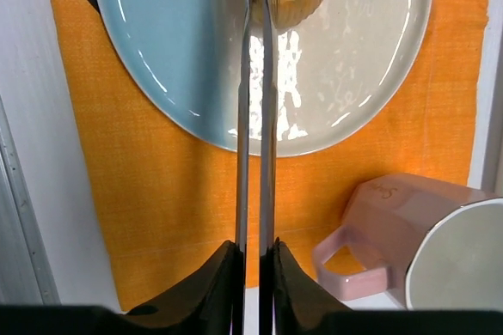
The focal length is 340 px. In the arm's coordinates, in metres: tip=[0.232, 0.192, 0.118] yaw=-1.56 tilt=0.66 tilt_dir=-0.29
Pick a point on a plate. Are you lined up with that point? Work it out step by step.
Plate: pixel (346, 59)
Where the gripper would land if lowered vertically: (229, 198)
Error right in the image ≈ 0.082 m
Error up in the image ≈ 0.096 m
Image right, in the arm's axes = (cos(yaw), sin(yaw)) = (cos(-1.56), sin(-1.56)) = (0.011, -1.000)
Image up, in the arm's axes = (-sin(yaw), cos(yaw)) = (1.000, 0.011)
Move = error right × image right + error up × image up = 0.082 × (0.011, -1.000) + 0.096 × (1.000, 0.011) = (0.097, -0.081) m
Goal = tip + move = (0.232, 0.192) + (0.097, -0.081) = (0.329, 0.111) m
Length of the move = √(0.097² + (-0.081)²) = 0.126 m
Lined up (within 0.02 m)? 0.126 ≥ 0.02, so no
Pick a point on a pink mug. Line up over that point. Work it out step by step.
Pink mug: pixel (430, 229)
Where the gripper would land if lowered vertically: (229, 198)
Error right in the image ≈ 0.086 m
Error up in the image ≈ 0.004 m
Image right, in the arm's axes = (cos(yaw), sin(yaw)) = (cos(-1.56), sin(-1.56)) = (0.011, -1.000)
Image up, in the arm's axes = (-sin(yaw), cos(yaw)) = (1.000, 0.011)
Move = error right × image right + error up × image up = 0.086 × (0.011, -1.000) + 0.004 × (1.000, 0.011) = (0.005, -0.086) m
Goal = tip + move = (0.232, 0.192) + (0.005, -0.086) = (0.237, 0.106) m
Length of the move = √(0.005² + (-0.086)²) = 0.086 m
Lined up to begin with (within 0.02 m)? 0.086 ≥ 0.02, so no
